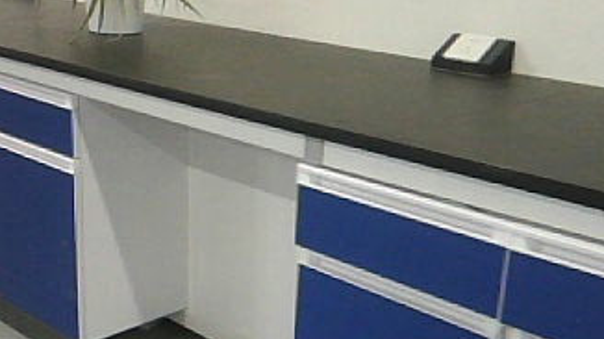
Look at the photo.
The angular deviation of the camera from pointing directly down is 71°.
